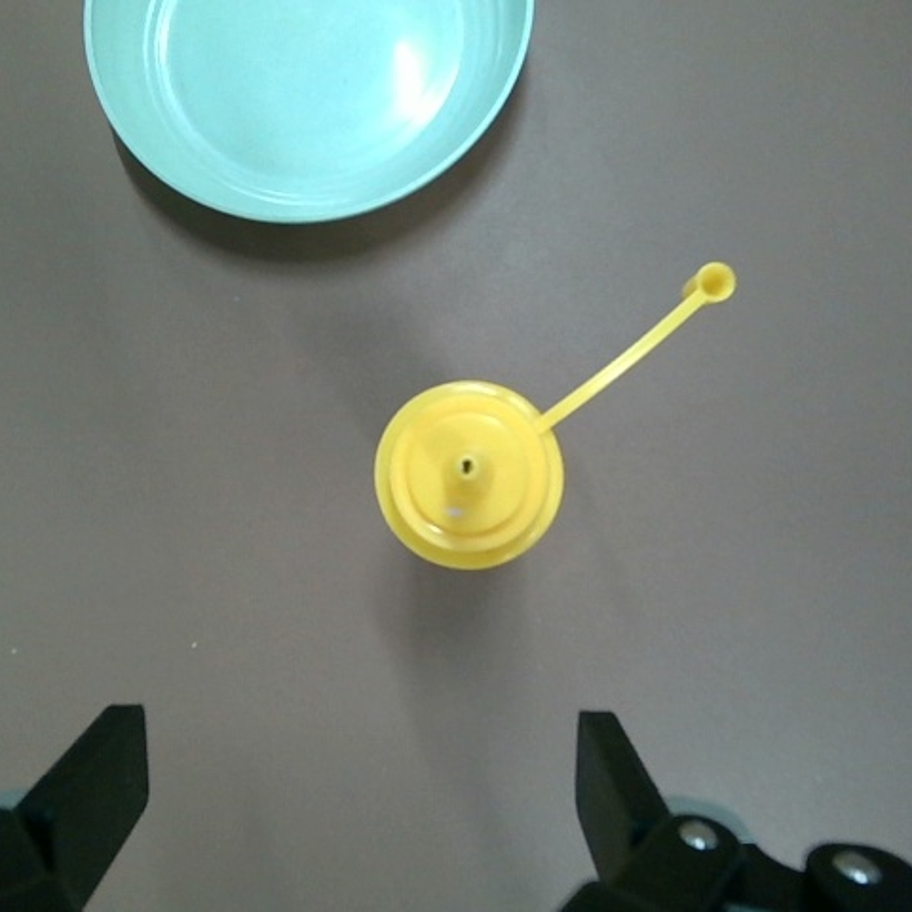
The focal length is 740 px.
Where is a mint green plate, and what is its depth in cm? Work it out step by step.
Pixel: (274, 109)
Endpoints: (105, 111), (498, 111)
Apparent size = 498 - 105 = 393 px
Actual size ~ 17.2 cm
Distance from the camera = focal length * actual size / apparent size = 740 * 17.2 / 393 = 32.4 cm
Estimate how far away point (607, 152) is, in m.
0.331
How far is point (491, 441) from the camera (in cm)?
17.1
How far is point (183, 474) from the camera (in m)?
0.330
